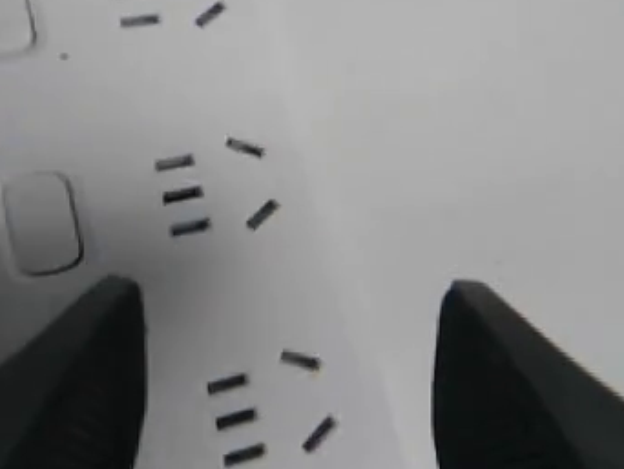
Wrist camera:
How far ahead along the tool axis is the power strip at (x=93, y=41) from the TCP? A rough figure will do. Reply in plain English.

Roughly 70 millimeters.

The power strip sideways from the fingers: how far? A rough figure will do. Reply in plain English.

It comes to 37 millimeters to the left.

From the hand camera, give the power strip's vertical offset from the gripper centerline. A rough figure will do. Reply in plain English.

Just 30 millimeters up.

